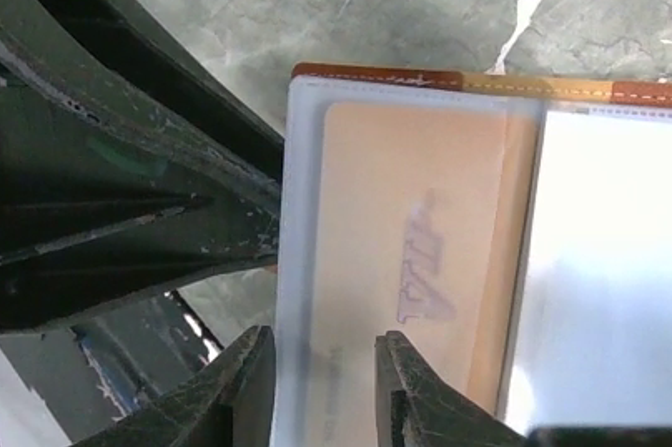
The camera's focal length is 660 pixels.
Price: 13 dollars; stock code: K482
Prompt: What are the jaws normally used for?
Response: gripping objects

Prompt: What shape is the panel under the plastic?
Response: rectangular with rounded corners

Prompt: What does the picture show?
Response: A close view of a stitched brown and tan item with a clear plastic pocket, lying on a grey marbled surface near dark gripper parts.

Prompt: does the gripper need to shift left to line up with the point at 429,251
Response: No.

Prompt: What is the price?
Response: The price is 13 dollars.

